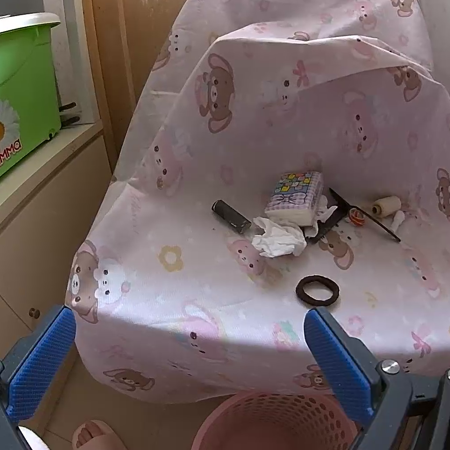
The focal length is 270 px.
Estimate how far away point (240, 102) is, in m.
0.300
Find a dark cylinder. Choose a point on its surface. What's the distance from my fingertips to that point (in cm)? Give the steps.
Where the fingertips would meet: pixel (188, 299), depth ≈ 13.1 cm
Dark cylinder: pixel (231, 216), depth ≈ 29.9 cm
Ahead = object depth − fingertip depth = 29.9 − 13.1 = 16.8 cm
Right of the fingertips ≈ 4.8 cm
Down from the fingertips ≈ -4.7 cm
Total distance = √(ahead² + right² + down²) = √(16.8² + 4.8² + (-4.7)²) = 18.1 cm
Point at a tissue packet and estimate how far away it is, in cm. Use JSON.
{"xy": [295, 199], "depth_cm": 26.9}
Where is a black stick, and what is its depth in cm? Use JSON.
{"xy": [366, 216], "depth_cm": 29.9}
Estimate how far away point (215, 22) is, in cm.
35.8
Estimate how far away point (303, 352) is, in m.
0.187
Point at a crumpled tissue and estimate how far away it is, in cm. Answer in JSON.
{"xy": [279, 239], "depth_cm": 25.4}
